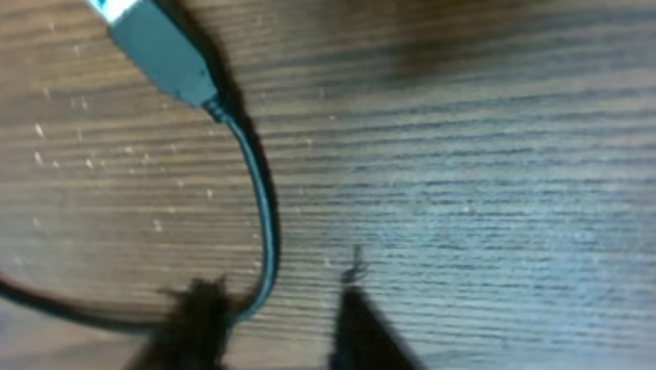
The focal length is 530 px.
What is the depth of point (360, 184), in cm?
13.8
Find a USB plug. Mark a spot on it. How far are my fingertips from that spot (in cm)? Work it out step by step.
Where the fingertips would meet: at (285, 312), depth ≈ 9.5 cm
USB plug: at (169, 51), depth ≈ 12.8 cm
Ahead = object depth − fingertip depth = 12.8 − 9.5 = 3.3 cm
Right of the fingertips ≈ -2.8 cm
Down from the fingertips ≈ -5.1 cm
Distance = √(ahead² + right² + down²) = √(3.3² + (-2.8)² + (-5.1)²) = 6.7 cm
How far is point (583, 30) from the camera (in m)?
0.107
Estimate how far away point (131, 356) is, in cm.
19.7
